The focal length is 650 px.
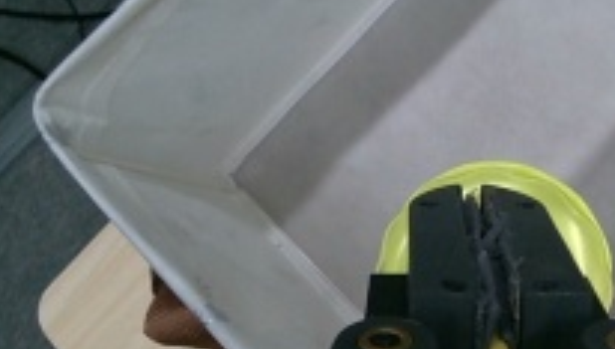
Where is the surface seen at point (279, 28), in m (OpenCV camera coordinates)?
(-0.016, -0.090, 0.414)

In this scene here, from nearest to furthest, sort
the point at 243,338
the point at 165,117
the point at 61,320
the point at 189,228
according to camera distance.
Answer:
the point at 243,338
the point at 189,228
the point at 165,117
the point at 61,320

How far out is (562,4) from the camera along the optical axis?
1.391ft

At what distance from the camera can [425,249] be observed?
99 mm

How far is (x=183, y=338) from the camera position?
0.289 metres

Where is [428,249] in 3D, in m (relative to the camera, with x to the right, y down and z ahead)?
(0.019, 0.012, 0.099)

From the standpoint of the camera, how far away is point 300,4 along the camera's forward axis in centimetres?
41.1

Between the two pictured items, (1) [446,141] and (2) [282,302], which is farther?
(1) [446,141]

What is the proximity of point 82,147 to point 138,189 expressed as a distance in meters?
0.034

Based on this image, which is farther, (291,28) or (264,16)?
(291,28)

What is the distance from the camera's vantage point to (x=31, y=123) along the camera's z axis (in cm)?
135.2

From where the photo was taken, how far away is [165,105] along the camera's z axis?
15.04 inches

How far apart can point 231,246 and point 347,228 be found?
0.101 metres

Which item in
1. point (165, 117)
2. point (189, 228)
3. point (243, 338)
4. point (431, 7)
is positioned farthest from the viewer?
point (431, 7)

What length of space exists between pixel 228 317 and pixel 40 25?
1.277 metres

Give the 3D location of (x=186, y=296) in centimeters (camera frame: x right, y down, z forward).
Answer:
(-4.8, 5.0, 27.3)

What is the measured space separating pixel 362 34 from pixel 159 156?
17.0cm

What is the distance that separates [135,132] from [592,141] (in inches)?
10.96

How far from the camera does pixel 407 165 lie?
1.454 feet

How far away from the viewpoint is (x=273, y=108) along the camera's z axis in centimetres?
47.4

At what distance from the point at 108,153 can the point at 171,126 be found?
0.196 ft

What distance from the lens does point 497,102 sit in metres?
0.429
